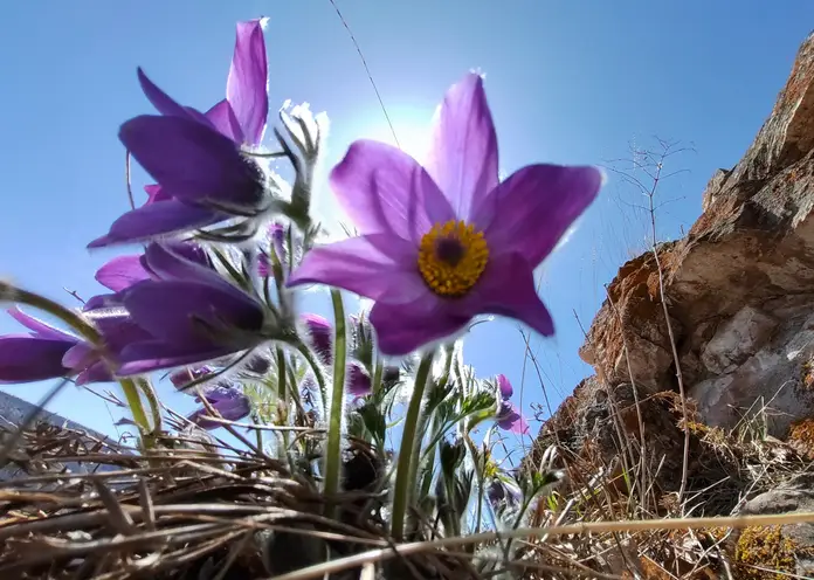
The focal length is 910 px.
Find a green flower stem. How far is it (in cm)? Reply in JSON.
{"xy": [336, 405], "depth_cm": 17.9}
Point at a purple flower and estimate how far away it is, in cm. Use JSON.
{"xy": [448, 228], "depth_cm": 18.7}
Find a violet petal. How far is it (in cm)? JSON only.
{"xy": [464, 146], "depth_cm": 18.5}
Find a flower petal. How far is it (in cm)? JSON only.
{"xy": [192, 160], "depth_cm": 17.7}
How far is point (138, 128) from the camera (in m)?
0.17
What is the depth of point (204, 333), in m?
0.17
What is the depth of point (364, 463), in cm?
19.8
